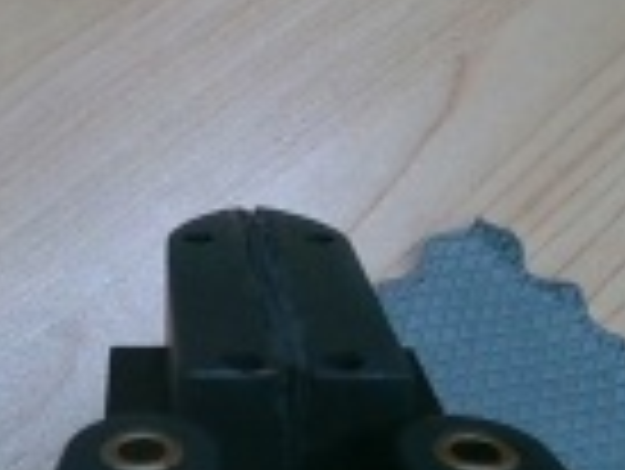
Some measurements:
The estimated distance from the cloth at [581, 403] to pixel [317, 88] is 7 cm.
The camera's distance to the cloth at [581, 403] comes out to 18 cm.
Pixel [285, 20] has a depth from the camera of 20 cm.
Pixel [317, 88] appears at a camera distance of 20 cm.
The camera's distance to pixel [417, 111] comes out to 20 cm.
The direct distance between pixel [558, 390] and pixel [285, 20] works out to 9 cm.
